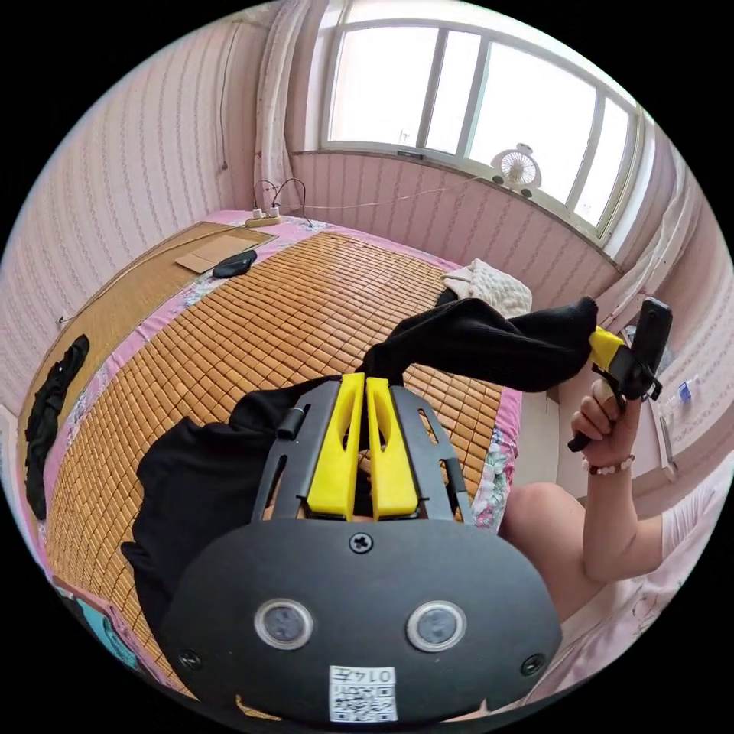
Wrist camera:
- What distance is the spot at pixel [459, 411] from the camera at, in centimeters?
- around 49.1 cm
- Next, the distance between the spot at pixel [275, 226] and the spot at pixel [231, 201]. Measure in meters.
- around 0.773 m
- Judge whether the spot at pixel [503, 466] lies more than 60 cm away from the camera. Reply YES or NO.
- NO
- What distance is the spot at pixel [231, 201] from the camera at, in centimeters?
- around 118.8 cm
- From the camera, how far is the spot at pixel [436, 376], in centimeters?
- around 53.6 cm
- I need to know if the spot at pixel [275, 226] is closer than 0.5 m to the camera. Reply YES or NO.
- NO
